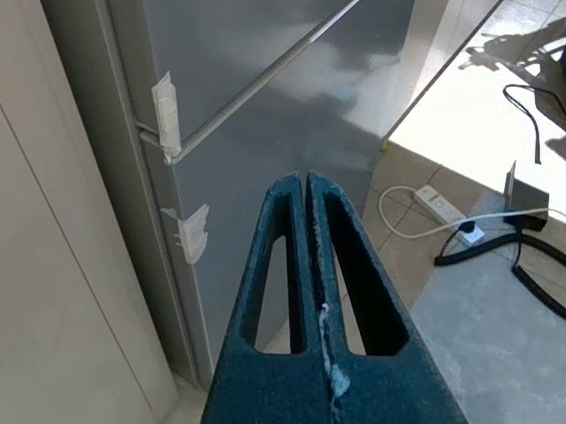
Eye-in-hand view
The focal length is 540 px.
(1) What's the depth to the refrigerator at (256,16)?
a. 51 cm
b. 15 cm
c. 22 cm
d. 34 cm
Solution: a. 51 cm
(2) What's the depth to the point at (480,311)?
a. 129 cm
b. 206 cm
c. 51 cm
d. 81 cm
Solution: a. 129 cm
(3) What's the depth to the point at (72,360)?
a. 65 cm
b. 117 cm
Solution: a. 65 cm
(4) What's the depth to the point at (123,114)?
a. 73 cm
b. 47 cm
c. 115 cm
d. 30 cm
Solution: b. 47 cm
